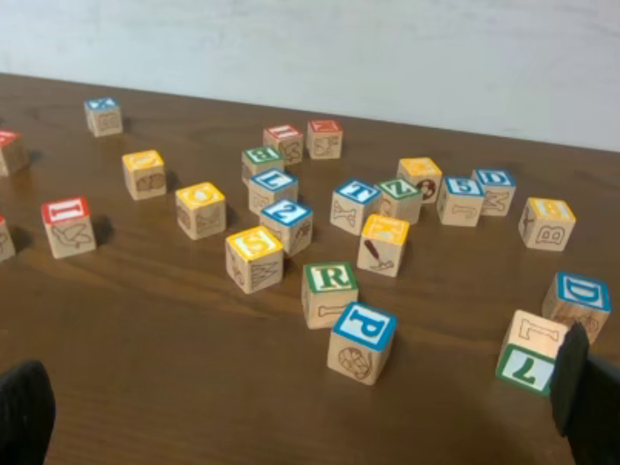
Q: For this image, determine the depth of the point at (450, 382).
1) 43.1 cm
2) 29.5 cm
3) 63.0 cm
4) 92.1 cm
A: 2
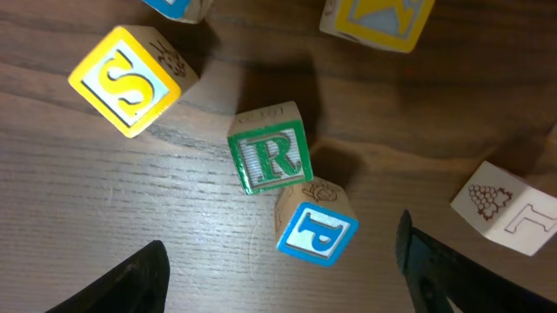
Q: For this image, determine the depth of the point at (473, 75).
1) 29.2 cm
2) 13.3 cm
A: 2
